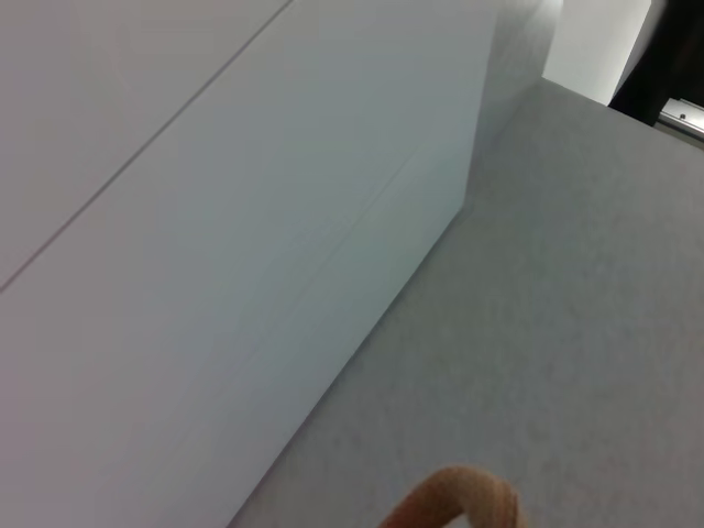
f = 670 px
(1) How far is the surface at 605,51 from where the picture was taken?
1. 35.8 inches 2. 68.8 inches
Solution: 2
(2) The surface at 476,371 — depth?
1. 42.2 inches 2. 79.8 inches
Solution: 1
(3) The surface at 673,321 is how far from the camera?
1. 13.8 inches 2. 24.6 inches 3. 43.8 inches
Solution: 3
